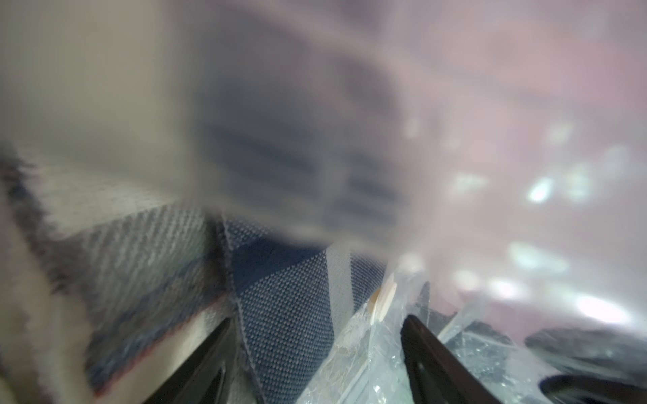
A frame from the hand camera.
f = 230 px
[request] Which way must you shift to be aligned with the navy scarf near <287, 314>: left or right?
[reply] Left.
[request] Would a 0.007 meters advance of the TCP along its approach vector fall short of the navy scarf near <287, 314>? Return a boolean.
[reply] true
